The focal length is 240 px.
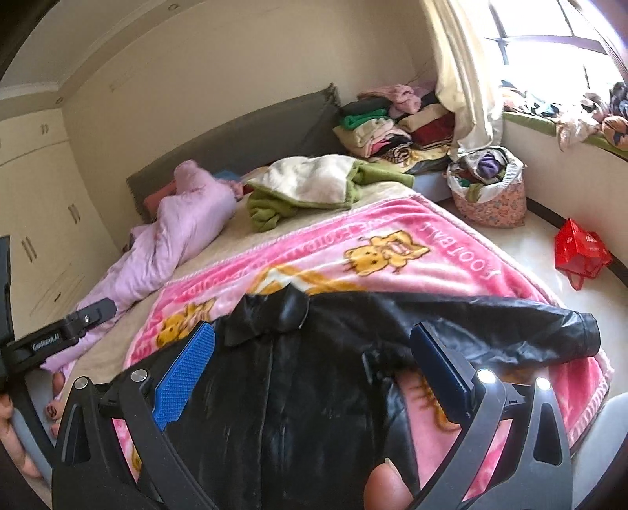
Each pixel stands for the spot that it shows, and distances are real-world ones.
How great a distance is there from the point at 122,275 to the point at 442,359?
1114 mm

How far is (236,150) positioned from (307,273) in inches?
65.59

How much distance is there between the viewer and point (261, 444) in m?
0.274

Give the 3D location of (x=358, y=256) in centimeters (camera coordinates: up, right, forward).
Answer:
(0.3, 12.0, 62.6)

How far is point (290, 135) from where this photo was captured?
1837 mm

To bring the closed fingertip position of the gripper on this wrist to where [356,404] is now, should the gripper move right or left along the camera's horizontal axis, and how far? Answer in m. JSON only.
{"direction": "right", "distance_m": 0.063}

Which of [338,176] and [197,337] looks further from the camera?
[338,176]

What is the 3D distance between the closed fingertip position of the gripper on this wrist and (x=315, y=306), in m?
0.374

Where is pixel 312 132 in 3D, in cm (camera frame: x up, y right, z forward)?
(105.3, 0.0, 184.4)

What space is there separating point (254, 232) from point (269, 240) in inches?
5.99

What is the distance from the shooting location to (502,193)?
1.054 metres

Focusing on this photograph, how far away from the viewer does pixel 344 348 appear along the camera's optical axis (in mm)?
383

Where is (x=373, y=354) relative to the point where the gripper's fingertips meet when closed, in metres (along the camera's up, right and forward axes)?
(-0.115, 0.095, 0.221)

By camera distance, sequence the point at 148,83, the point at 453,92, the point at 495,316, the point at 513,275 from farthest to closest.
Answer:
the point at 148,83 > the point at 453,92 > the point at 513,275 > the point at 495,316

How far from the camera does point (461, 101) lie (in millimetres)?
1242

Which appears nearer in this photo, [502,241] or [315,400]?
[315,400]

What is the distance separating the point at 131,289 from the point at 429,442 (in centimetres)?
108.4

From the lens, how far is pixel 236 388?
384mm

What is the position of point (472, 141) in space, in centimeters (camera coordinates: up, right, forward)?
(81.2, 111.9, 126.0)

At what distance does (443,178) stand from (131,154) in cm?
285.9

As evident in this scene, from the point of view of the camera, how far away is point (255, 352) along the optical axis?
0.444 meters

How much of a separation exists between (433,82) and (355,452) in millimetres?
2124

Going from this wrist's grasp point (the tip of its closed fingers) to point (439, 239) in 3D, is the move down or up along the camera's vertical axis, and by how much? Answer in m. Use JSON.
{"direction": "up", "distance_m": 0.082}

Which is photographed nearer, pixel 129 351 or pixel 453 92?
pixel 129 351

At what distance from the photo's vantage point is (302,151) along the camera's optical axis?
1884 mm

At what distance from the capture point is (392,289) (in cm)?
48.5

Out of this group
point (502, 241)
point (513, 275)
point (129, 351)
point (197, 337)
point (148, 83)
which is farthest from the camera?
point (148, 83)
